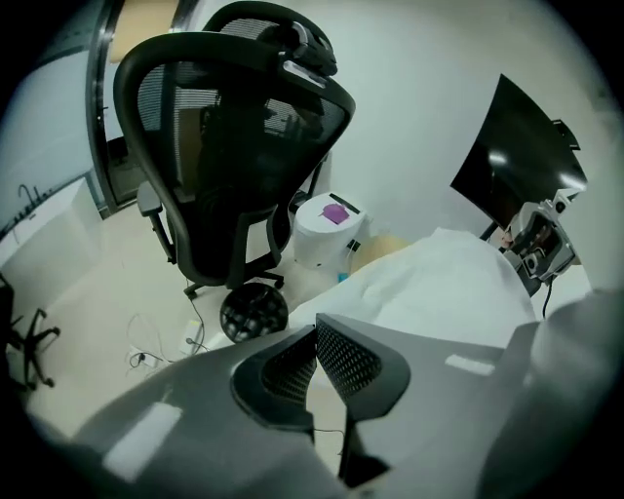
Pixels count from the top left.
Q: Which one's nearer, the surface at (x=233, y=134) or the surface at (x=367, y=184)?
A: the surface at (x=233, y=134)
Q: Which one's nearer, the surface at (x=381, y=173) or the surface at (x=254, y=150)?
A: the surface at (x=254, y=150)
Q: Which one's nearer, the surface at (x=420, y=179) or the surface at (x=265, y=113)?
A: the surface at (x=265, y=113)
